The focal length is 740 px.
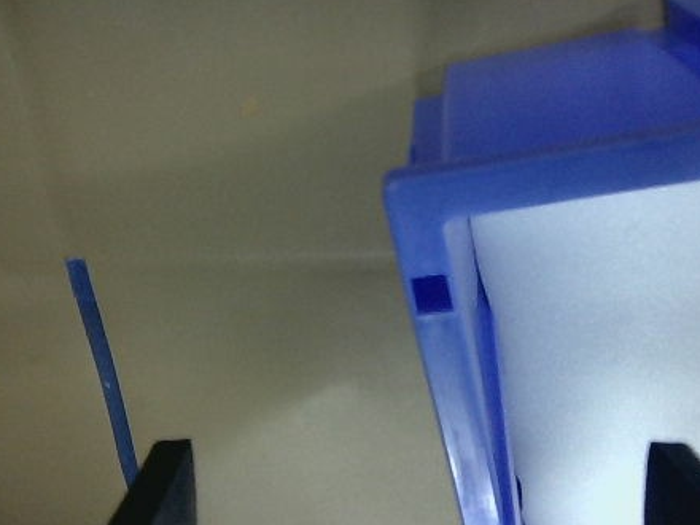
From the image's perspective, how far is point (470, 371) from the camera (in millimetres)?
184

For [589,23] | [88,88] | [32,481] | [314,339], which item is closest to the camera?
[589,23]

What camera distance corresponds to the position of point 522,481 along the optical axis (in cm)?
36.0

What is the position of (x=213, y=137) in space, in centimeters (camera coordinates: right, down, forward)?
(-5.7, -5.2, 30.6)

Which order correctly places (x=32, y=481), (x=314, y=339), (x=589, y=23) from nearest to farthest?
(x=589, y=23), (x=314, y=339), (x=32, y=481)

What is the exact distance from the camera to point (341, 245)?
32.3 centimetres

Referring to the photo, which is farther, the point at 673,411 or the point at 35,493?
the point at 35,493

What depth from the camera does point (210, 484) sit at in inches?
15.85

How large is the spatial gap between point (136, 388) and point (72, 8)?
0.188m

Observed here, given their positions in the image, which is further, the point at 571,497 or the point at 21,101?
the point at 571,497

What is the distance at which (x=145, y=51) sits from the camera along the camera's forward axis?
0.291 meters

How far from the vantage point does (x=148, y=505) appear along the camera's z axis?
0.121 m

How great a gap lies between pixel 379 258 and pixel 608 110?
0.146 meters

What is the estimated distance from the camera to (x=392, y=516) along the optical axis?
1.303 ft

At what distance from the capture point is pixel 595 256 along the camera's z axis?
0.983ft

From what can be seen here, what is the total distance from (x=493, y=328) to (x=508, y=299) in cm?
1.3

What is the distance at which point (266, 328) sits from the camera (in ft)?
1.144

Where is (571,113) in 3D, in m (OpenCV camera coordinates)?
(0.060, -0.040, 0.197)

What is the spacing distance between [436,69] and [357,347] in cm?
13.6

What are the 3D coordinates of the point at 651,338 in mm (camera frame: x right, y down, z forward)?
(127, 32, 314)

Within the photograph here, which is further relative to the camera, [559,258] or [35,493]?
[35,493]

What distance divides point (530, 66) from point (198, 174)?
14.6cm

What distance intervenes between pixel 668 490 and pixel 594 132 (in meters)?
0.087
